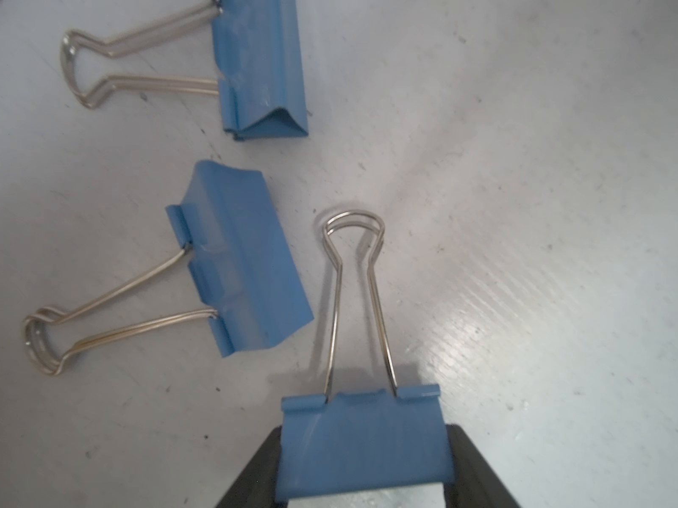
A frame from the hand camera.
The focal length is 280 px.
Q: Camera-to-blue binder clip at (362, 448) range?
A: Roughly 8.4 centimetres from the viewpoint.
Q: Please determine how far apart the blue binder clip at (362, 448) and the point at (153, 309) are.
A: Straight line: 8.2 centimetres.
Q: depth from camera for the point at (657, 63)
A: Estimated at 9.0 centimetres.
Q: Estimate the camera's range to the point at (437, 37).
A: The camera is 9.4 centimetres from the point at (437, 37).
Q: What depth would a depth sensor at the camera report for the point at (588, 366)?
A: 9.3 centimetres.
Q: distance between the point at (657, 63) and the point at (343, 340)?
A: Straight line: 13.3 centimetres.
Q: I'd like the distance from the camera to the point at (343, 340).
A: It's about 9.7 centimetres away.
Q: Find the real distance, not the image one, between the point at (519, 68) and the point at (437, 37).
A: Roughly 2.8 centimetres.
